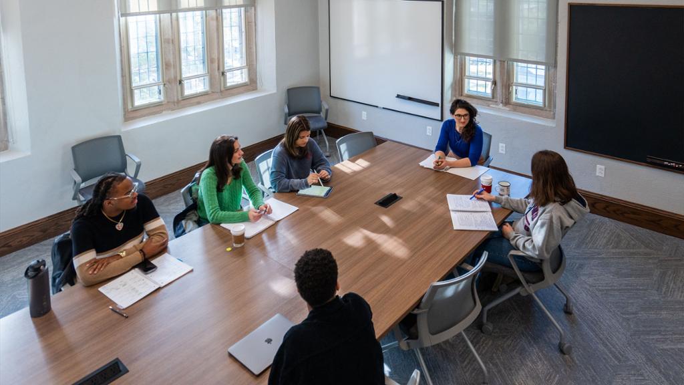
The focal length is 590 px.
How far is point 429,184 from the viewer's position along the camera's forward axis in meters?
4.64

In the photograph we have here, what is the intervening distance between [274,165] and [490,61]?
322cm

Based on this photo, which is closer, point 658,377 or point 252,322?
point 252,322

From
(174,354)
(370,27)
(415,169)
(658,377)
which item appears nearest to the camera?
(174,354)

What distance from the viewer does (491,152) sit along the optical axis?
21.7 feet

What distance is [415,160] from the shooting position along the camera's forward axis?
5.15 m

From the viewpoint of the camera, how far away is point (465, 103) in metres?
4.99

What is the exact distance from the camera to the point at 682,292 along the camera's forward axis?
461 cm

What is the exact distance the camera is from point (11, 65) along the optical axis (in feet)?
16.9

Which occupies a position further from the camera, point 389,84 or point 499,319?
point 389,84

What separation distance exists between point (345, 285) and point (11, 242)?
363 cm

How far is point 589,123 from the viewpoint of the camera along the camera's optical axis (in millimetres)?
5754

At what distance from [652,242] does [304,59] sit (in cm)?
474

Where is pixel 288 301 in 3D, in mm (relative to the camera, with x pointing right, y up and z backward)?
(-280, -572, -3094)

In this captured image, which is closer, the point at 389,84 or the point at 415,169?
the point at 415,169

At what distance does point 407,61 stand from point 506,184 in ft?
10.4

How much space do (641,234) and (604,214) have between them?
0.44m

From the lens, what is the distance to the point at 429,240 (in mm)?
3760

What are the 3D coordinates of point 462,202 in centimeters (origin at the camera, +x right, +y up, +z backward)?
(88, -7, -428)

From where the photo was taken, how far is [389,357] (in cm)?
391

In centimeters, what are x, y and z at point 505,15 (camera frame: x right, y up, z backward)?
(169, 183, -607)

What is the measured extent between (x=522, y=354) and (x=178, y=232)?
2.51m

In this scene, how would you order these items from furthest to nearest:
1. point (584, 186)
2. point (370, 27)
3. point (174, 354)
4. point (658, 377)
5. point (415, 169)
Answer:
point (370, 27)
point (584, 186)
point (415, 169)
point (658, 377)
point (174, 354)
